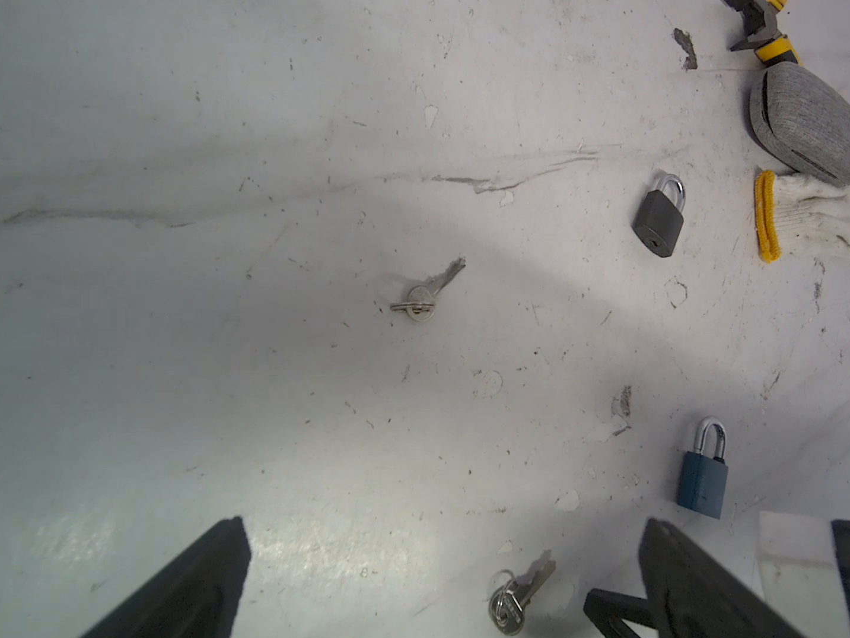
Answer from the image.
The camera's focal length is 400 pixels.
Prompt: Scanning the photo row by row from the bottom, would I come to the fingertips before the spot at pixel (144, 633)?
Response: no

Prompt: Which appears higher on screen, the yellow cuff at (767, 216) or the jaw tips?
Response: the yellow cuff at (767, 216)

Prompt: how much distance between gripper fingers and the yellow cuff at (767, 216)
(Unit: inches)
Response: 14.6 inches

